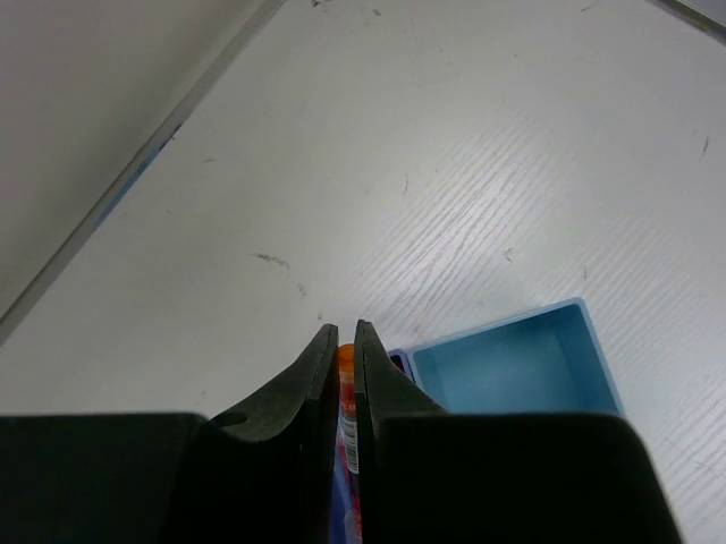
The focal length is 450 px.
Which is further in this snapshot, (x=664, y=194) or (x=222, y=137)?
(x=222, y=137)

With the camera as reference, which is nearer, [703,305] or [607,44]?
[703,305]

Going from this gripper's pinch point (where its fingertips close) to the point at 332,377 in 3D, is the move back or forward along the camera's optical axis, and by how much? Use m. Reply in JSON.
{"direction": "back", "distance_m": 0.050}

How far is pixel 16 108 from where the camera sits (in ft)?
0.82

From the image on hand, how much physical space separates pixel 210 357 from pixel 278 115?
0.552 ft

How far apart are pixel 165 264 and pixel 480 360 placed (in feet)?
0.72

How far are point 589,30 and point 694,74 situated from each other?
6.3 centimetres

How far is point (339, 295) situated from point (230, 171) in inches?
4.59

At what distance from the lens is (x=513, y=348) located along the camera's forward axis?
0.807 ft

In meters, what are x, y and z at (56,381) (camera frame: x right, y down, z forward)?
(-0.222, 0.076, 0.319)

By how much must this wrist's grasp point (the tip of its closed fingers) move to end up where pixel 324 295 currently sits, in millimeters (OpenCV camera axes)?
(-20, -7, 130)

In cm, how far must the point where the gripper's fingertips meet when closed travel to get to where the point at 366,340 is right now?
2.7

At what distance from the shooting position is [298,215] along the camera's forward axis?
0.29 metres

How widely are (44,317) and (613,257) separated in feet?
1.26

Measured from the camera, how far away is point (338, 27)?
301 mm

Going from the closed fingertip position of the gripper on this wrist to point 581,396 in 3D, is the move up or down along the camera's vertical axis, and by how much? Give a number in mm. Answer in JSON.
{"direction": "down", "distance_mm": 43}

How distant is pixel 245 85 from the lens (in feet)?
1.02

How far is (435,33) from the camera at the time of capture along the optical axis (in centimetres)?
28.4

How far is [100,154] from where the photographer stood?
12.44 inches

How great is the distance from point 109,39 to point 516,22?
246 mm

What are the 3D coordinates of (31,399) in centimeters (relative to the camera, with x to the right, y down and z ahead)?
(-24.3, 9.0, 32.2)

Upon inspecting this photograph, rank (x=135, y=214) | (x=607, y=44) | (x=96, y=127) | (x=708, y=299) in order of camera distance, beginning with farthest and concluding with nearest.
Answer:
1. (x=135, y=214)
2. (x=96, y=127)
3. (x=607, y=44)
4. (x=708, y=299)

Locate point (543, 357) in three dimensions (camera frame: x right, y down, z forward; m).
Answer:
(0.097, 0.045, 0.242)

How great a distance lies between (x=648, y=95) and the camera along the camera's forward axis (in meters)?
0.25

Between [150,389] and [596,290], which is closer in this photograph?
[596,290]

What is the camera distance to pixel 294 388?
9.1 centimetres

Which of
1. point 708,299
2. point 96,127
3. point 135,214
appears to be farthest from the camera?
point 135,214
